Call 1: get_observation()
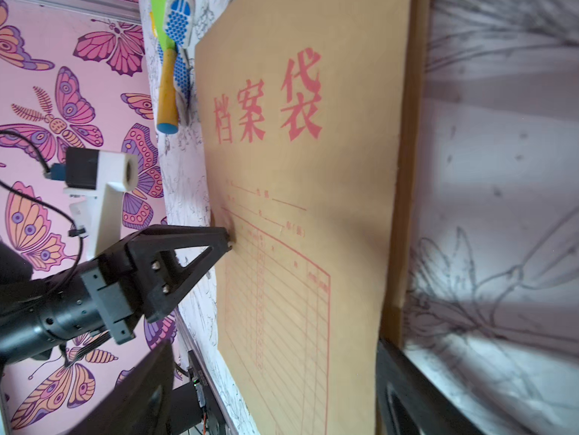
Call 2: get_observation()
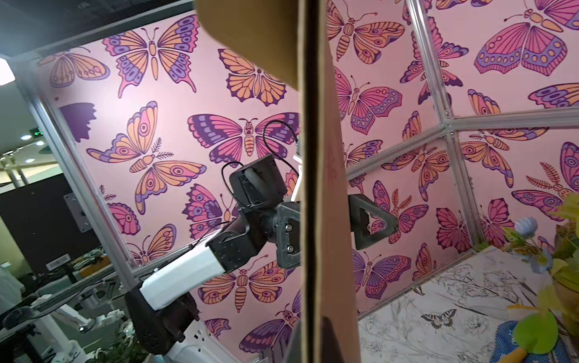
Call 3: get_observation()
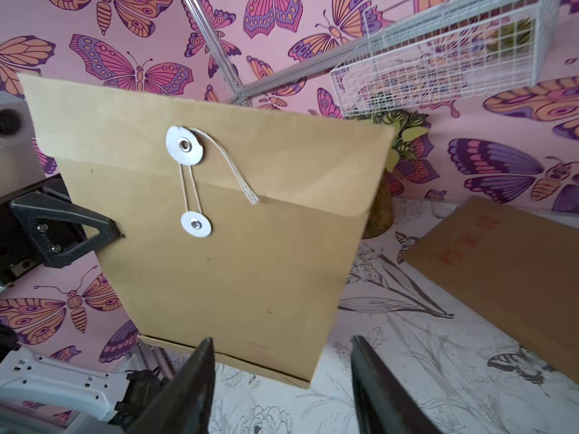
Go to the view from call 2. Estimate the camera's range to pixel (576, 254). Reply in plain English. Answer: The distance from the camera to pixel (576, 254) is 48.1 centimetres.
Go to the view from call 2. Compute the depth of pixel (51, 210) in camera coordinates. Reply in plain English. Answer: The z-distance from the camera to pixel (51, 210) is 84.0 centimetres.
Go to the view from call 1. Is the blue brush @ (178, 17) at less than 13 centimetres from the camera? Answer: no
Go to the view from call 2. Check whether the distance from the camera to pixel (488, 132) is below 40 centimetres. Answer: no
